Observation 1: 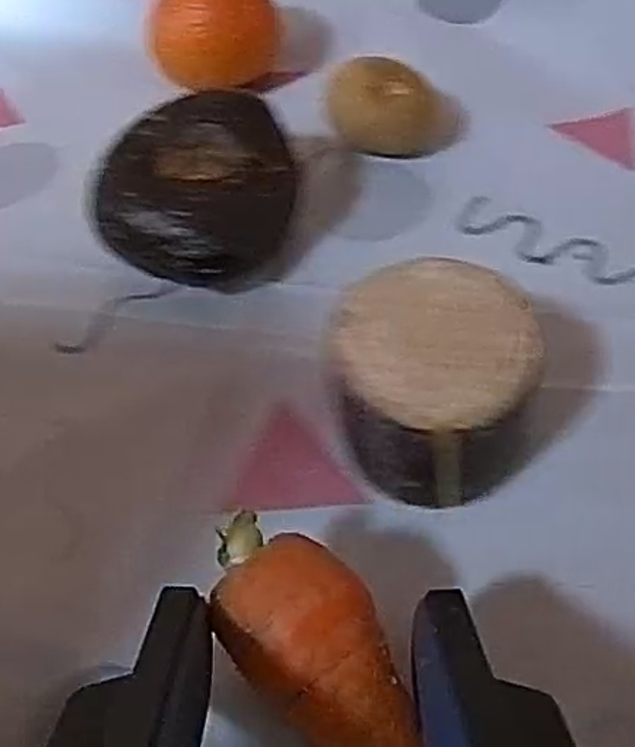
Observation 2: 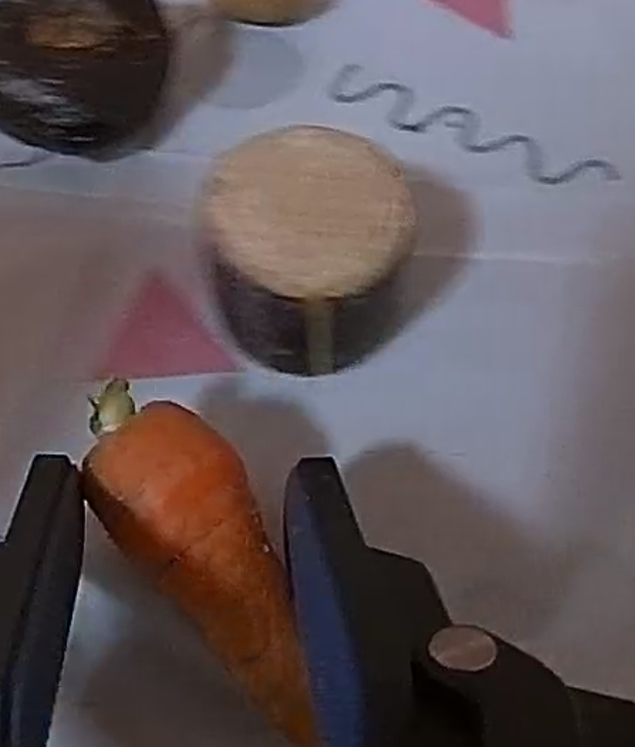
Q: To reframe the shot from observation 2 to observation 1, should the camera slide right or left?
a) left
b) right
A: a
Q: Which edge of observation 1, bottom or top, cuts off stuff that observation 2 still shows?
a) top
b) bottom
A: b
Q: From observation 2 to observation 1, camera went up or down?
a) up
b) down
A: a
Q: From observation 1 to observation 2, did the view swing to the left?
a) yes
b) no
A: b
